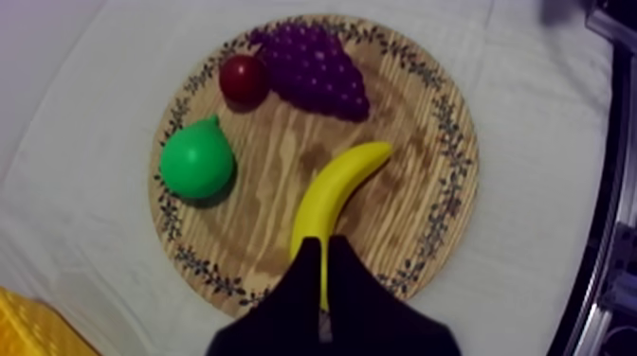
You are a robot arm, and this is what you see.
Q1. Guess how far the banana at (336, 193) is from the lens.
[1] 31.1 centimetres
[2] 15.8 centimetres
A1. 1

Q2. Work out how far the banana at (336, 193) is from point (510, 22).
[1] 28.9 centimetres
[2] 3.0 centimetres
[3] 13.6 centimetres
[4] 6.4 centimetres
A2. 1

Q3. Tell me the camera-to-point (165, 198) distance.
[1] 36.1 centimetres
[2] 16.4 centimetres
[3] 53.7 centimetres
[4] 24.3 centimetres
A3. 1

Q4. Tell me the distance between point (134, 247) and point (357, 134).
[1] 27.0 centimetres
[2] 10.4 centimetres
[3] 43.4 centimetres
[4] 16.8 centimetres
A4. 1

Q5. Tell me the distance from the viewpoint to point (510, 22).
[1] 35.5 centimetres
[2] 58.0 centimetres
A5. 1

